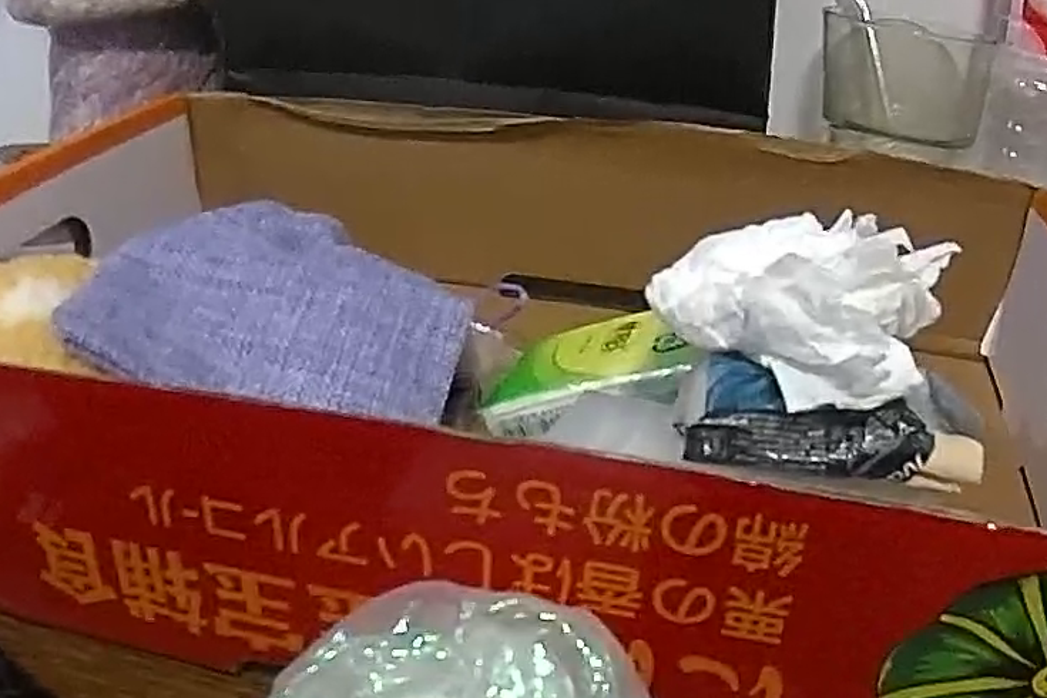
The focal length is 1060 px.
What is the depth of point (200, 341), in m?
0.253
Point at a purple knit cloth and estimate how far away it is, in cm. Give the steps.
Location: (261, 298)
Opposite edges: (92, 274), (465, 331)
Apparent size = sqrt((465 - 92)**2 + (331 - 274)**2) = 377 px
Actual size ~ 10.2 cm
Distance from the camera = focal length * actual size / apparent size = 1060 * 10.2 / 377 = 28.7 cm
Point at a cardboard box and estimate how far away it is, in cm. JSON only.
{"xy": [1029, 646], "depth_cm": 15.8}
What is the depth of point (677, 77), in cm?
42.1
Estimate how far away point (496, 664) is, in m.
0.131
